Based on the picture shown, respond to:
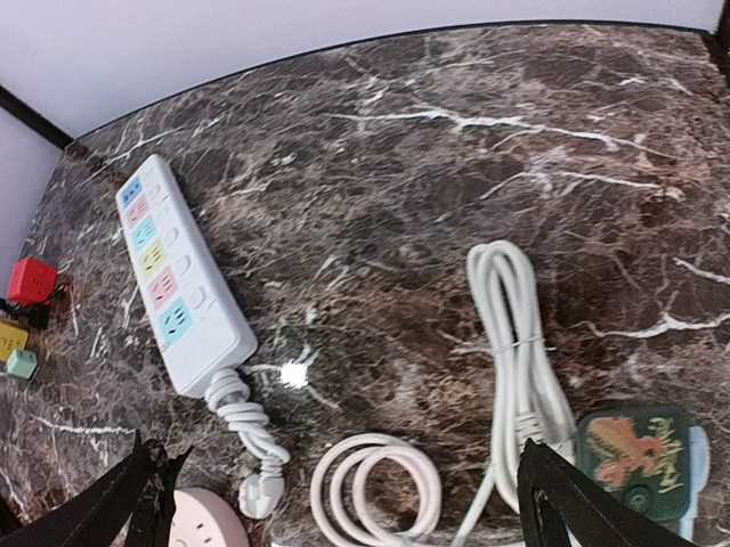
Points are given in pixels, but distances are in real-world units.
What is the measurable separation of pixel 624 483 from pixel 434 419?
13.3 cm

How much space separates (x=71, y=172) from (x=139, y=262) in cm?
44.6

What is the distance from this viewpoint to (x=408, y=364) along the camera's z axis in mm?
260

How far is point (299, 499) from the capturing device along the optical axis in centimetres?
25.1

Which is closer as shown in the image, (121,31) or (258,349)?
(258,349)

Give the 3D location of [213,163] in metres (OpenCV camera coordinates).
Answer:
(-0.161, -0.127, 0.416)

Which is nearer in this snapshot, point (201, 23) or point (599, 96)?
point (599, 96)

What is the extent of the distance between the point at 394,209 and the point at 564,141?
0.502ft

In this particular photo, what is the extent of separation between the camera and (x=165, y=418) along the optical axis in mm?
318

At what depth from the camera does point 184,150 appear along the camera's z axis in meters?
0.452

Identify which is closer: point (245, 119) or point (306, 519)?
point (306, 519)

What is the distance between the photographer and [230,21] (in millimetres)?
414

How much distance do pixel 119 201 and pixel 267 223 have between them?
228 mm

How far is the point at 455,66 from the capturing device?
342 millimetres

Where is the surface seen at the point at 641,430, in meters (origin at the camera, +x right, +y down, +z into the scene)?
(0.129, 0.070, 0.133)

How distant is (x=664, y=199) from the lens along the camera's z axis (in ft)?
0.746

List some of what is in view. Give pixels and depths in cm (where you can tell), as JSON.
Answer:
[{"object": "pale plug", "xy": [694, 467]}, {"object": "green block", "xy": [639, 456], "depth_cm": 12.8}, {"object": "bundled white cord", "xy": [519, 342]}]

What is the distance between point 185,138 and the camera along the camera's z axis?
1.519 feet
